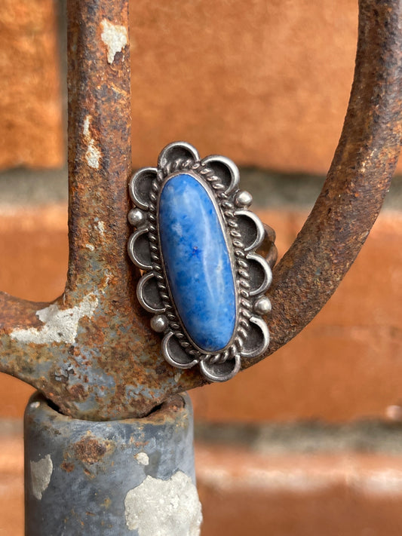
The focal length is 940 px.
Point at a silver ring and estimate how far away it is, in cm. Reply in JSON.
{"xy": [200, 261], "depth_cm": 11.8}
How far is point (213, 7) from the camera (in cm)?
16.5
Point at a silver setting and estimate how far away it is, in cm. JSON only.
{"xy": [238, 250], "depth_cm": 12.0}
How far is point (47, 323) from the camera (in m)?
0.126
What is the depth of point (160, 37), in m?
0.166
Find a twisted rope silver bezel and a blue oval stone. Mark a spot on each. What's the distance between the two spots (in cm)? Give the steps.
Twisted rope silver bezel: pixel (237, 256), depth ≈ 12.1 cm
Blue oval stone: pixel (197, 262), depth ≈ 11.8 cm
Gap in the image plane ≈ 0.5 cm
Depth gap = 12.1 - 11.8 = 0.3 cm
Distance = √(gap in the image plane² + depth gap²) = √(0.5² + 0.3²) = 0.6 cm
